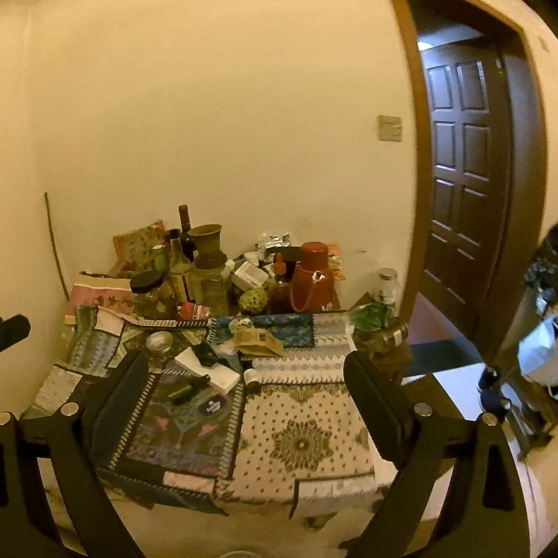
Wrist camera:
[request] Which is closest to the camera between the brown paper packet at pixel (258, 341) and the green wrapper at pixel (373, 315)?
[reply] the brown paper packet
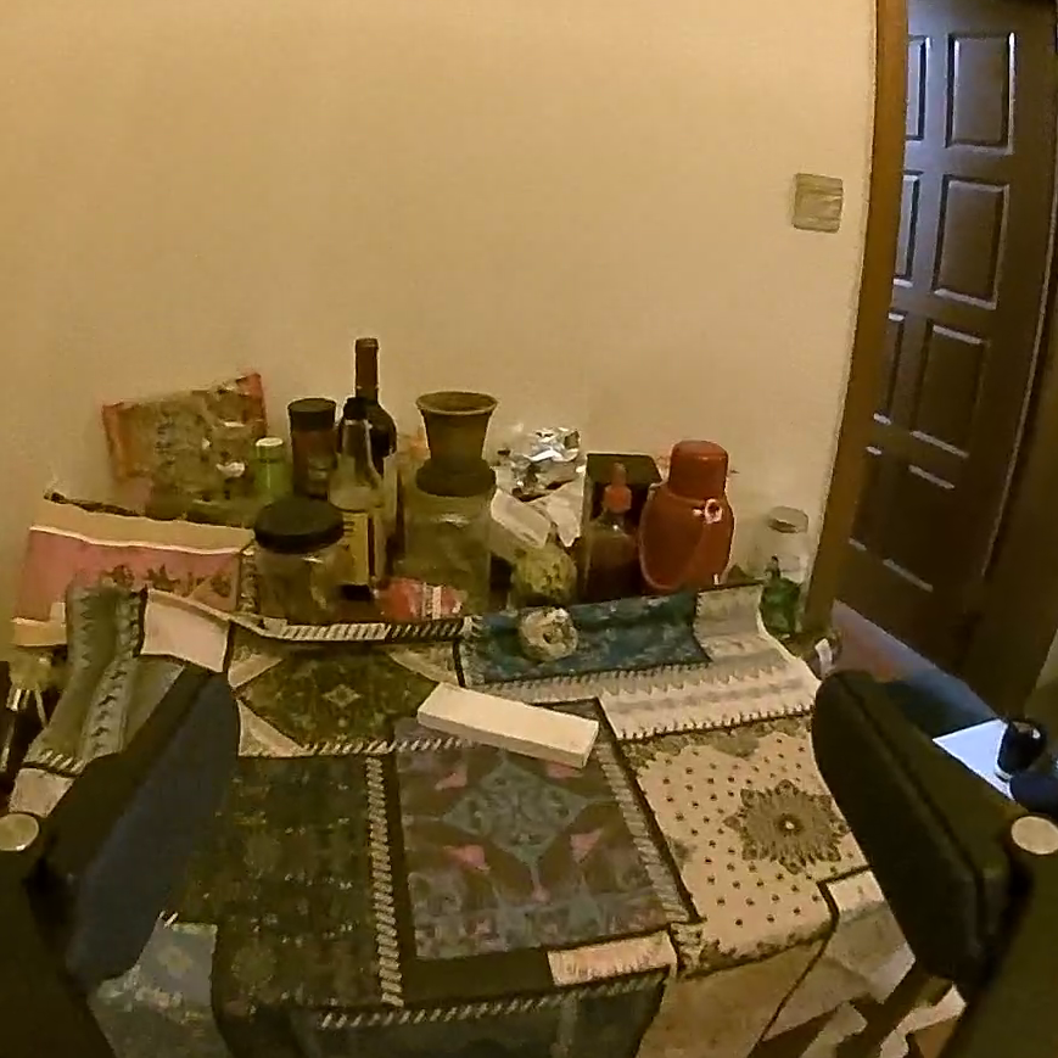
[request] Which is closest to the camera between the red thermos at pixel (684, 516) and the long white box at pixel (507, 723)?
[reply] the long white box
